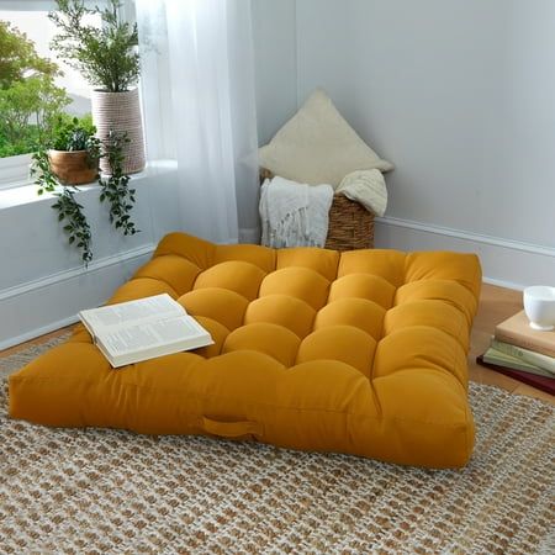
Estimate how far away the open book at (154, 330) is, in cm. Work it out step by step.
Endpoints: (79, 314), (214, 343)
Physical size ≈ 36.7 cm
Size in pixels = √((214 − 79)² + (343 − 314)²) = 138 px
Focal length ≈ 790 px
Depth = focal length × physical size / size in pixels = 790 × 36.7 / 138 = 210.1 cm
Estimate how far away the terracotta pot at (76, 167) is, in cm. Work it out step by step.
Endpoints: (50, 167), (97, 167)
Physical size ≈ 16.4 cm
Size in pixels = 97 − 50 = 47 px
Depth = focal length × physical size / size in pixels = 790 × 16.4 / 47 = 275.7 cm
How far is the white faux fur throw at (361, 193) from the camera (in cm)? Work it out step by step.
Endpoints: (341, 180), (387, 207)
Physical size ≈ 20.3 cm
Size in pixels = √((387 − 341)² + (207 − 180)²) = 53 px
Depth = focal length × physical size / size in pixels = 790 × 20.3 / 53 = 302.6 cm
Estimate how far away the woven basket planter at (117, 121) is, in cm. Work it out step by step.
Endpoints: (121, 91), (129, 174)
Physical size ≈ 30.1 cm
Size in pixels = √((129 − 121)² + (174 − 91)²) = 83 px
Depth = focal length × physical size / size in pixels = 790 × 30.1 / 83 = 286.5 cm
